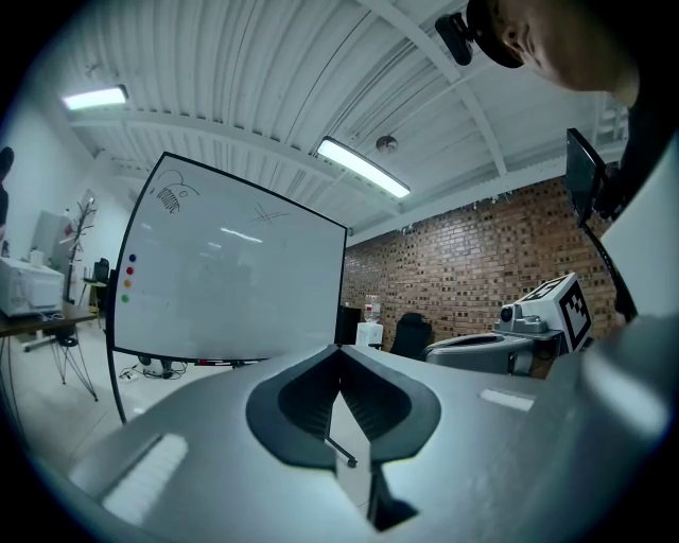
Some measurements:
Q: What's the range from the camera to the surface at x=282, y=155?
a: 0.43 m
b: 1.64 m
c: 0.22 m
d: 0.84 m
A: b
Q: Tell me the distance from the viewpoint to the surface at x=226, y=276.
a: 0.64 m
b: 0.30 m
A: a
Q: Estimate the camera's range to the surface at x=412, y=235.
a: 3.55 m
b: 5.31 m
c: 2.37 m
d: 7.94 m
A: c
